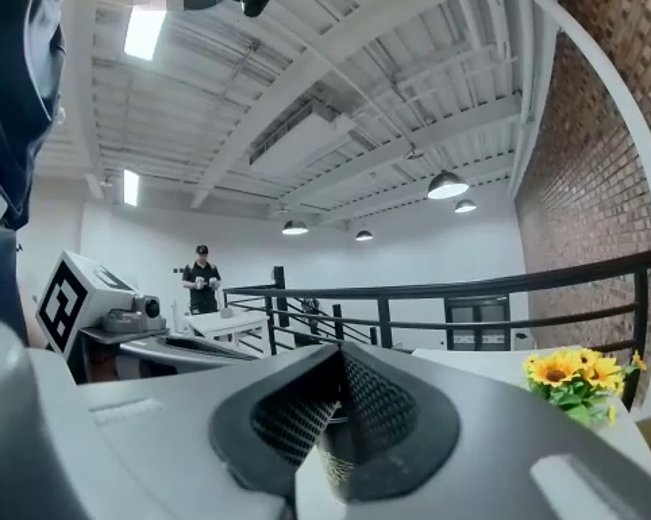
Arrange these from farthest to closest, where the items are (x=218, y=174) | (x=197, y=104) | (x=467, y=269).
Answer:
(x=467, y=269), (x=218, y=174), (x=197, y=104)

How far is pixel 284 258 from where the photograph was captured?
4.933m

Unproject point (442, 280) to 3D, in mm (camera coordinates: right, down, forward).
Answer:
(3072, 578, 4860)

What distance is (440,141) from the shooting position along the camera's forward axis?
2066 millimetres

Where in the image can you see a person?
(201,278)

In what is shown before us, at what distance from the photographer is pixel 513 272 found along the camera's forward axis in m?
3.653

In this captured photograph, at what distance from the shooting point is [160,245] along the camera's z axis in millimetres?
3133

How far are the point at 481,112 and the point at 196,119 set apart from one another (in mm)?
3316

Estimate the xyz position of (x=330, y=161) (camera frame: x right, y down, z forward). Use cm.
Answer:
(5.8, -158.3, 303.8)

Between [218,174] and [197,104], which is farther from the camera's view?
[218,174]

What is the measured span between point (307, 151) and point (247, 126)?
0.743m

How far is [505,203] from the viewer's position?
3691 mm

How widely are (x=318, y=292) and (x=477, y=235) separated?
15.508 ft

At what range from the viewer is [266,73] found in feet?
4.463

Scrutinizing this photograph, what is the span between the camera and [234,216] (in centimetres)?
417.0

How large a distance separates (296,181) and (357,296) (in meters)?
3.029

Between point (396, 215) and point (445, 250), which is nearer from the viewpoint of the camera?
point (445, 250)

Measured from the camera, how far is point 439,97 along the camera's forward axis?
1.660 m
